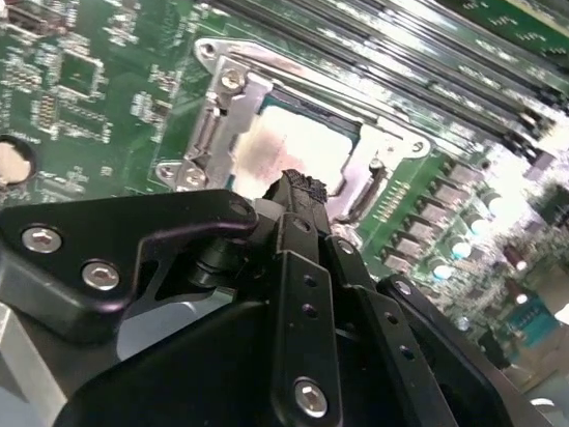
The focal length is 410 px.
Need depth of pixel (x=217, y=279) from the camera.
About 10.7 centimeters.

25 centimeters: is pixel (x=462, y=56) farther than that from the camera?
no

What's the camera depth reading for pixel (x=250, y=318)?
Close to 8.2 centimeters.

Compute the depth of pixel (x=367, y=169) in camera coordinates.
The camera is 17.6 centimeters from pixel (x=367, y=169).

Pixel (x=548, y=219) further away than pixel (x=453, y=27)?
yes

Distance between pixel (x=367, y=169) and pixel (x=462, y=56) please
Around 5.5 centimeters.

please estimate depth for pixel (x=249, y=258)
I'd say 11.1 centimeters.

